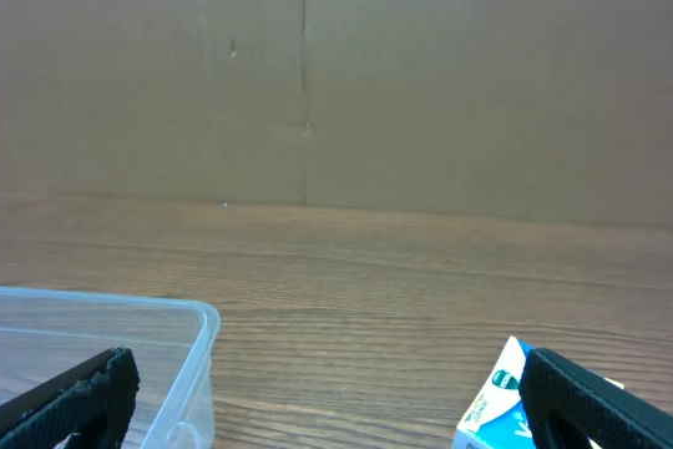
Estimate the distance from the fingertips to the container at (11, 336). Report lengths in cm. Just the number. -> 29.9
